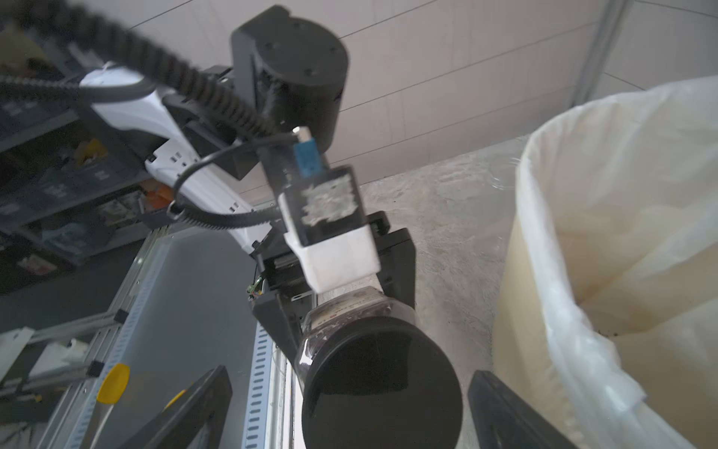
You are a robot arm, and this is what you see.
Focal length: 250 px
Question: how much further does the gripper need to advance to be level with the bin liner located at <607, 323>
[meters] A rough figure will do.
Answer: Approx. 0.18 m.

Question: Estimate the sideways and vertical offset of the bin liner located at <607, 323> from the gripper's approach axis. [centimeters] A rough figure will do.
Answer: 32 cm right and 14 cm down.

